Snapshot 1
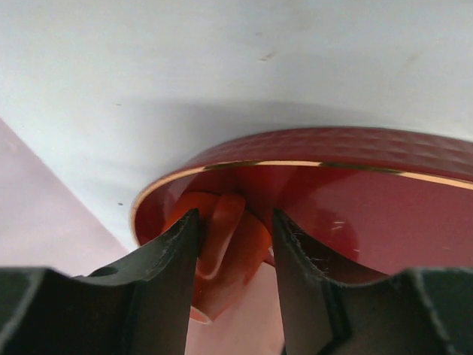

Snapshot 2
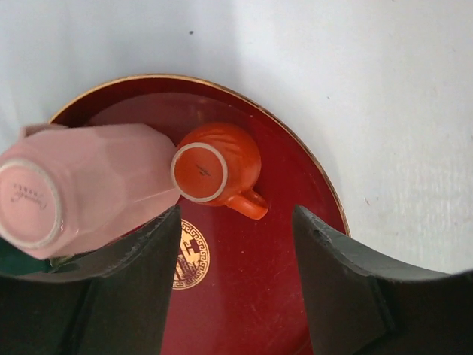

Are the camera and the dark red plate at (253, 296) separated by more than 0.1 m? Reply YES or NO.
YES
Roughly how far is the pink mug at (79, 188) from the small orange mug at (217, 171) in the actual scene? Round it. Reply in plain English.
roughly 0.08 m
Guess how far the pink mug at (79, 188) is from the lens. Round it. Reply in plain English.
Around 0.15 m.
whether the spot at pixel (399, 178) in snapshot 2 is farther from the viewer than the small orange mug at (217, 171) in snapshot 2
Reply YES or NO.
YES
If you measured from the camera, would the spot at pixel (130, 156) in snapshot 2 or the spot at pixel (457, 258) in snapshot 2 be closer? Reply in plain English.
That's the spot at pixel (130, 156) in snapshot 2.
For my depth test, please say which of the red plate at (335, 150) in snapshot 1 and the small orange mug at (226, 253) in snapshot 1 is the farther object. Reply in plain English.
The small orange mug, it's more distant.
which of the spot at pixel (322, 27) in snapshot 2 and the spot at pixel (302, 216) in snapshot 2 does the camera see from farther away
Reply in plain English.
The more distant is the spot at pixel (322, 27) in snapshot 2.
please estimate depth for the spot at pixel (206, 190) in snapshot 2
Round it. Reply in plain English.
It's 0.19 m away.
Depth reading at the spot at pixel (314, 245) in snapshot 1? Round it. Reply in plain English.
Roughly 0.09 m from the viewpoint.
